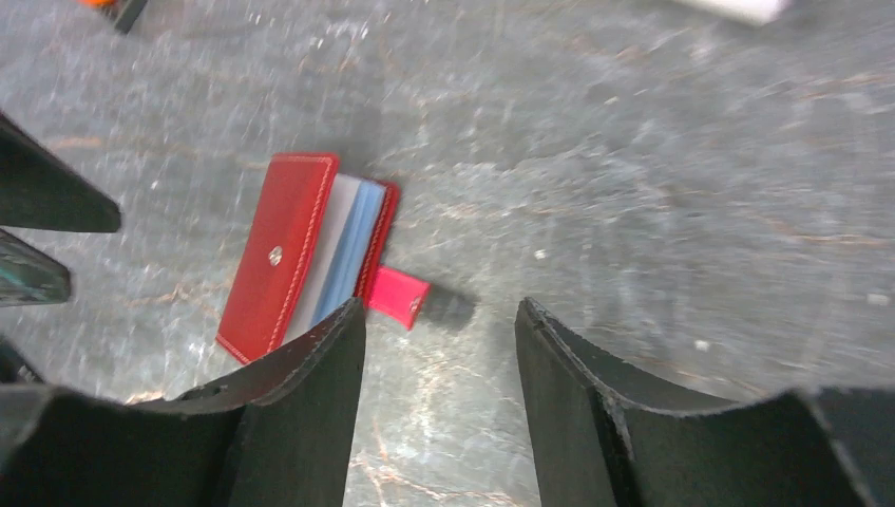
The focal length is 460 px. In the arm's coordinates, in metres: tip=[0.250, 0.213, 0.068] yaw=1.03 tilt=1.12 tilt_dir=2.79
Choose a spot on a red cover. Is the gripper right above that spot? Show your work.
Red cover: pixel (278, 254)
Going straight down, the gripper lands at: (492, 317)
Gap right in the picture ≈ -0.093 m
Gap up in the picture ≈ 0.030 m
Picture right, in the arm's axes = (cos(yaw), sin(yaw)) = (cos(1.03), sin(1.03)) = (0.515, 0.857)
Picture up, in the arm's axes = (-sin(yaw), cos(yaw)) = (-0.857, 0.515)
Move = gap right · picture right + gap up · picture up = -0.093 · (0.515, 0.857) + 0.030 · (-0.857, 0.515) = (-0.074, -0.064) m
Goal = tip + move = (0.250, 0.213) + (-0.074, -0.064) = (0.176, 0.149) m
Length of the move = √((-0.074)² + (-0.064)²) = 0.098 m
Lined up (within 0.02 m)? 0.098 ≥ 0.02, so no
